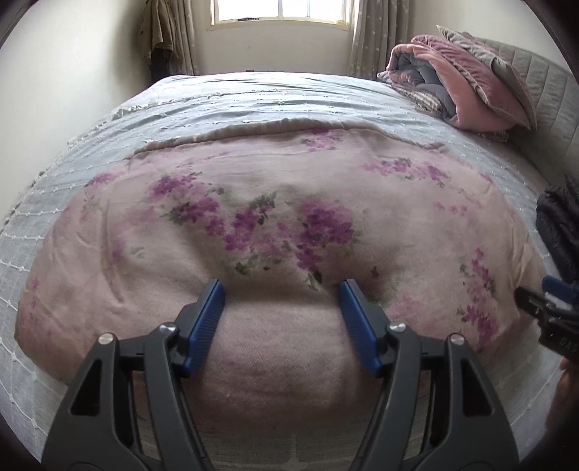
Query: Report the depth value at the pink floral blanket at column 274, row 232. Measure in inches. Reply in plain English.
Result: 5.1 inches or so.
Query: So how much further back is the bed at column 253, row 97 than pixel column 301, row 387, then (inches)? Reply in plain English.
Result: About 21.1 inches further away.
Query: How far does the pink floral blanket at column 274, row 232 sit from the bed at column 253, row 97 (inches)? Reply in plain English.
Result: 25.2 inches or so.
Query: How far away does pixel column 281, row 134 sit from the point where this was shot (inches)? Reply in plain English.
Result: I'd estimate 9.3 inches.
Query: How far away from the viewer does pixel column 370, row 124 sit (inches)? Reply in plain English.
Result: About 10.0 inches.
